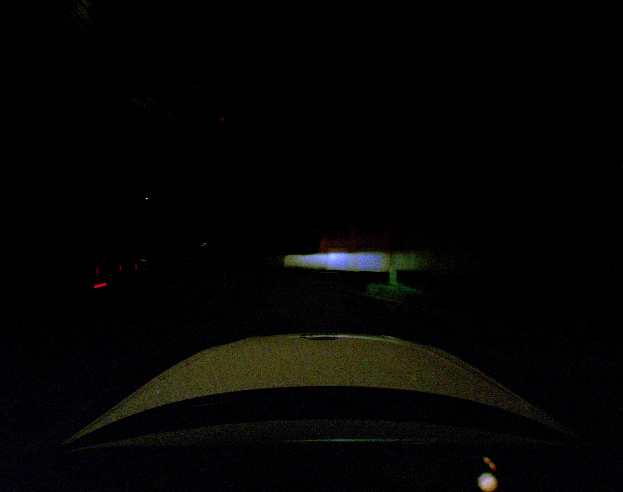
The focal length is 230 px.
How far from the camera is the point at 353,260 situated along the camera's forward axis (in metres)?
19.2

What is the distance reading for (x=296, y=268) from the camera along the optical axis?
79.1ft

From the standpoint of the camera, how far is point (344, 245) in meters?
19.9

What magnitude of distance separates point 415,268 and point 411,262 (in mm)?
549

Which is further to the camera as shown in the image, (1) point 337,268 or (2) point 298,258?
(2) point 298,258

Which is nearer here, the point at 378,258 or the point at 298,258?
the point at 378,258

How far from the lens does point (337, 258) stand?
68.6 ft

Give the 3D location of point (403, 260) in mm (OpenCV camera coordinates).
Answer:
(6167, 1127, 16404)

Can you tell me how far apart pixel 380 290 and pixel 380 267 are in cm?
1050

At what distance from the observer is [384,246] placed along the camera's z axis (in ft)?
56.9

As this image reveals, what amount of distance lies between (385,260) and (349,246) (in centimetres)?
345

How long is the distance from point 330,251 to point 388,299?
47.4 ft

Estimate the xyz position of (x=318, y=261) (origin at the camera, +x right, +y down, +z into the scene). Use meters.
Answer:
(0.20, 1.58, 21.99)

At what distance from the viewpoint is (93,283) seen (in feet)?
13.3

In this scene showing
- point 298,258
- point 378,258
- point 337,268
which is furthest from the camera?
point 298,258

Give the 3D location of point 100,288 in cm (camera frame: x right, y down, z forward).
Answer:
(-381, 77, 412)

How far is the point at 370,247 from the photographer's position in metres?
18.7

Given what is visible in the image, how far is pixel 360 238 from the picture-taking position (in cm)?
1883

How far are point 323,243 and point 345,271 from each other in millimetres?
3383

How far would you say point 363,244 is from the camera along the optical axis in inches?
732

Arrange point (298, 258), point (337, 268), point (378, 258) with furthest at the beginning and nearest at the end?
point (298, 258) → point (337, 268) → point (378, 258)

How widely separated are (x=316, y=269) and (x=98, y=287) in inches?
724
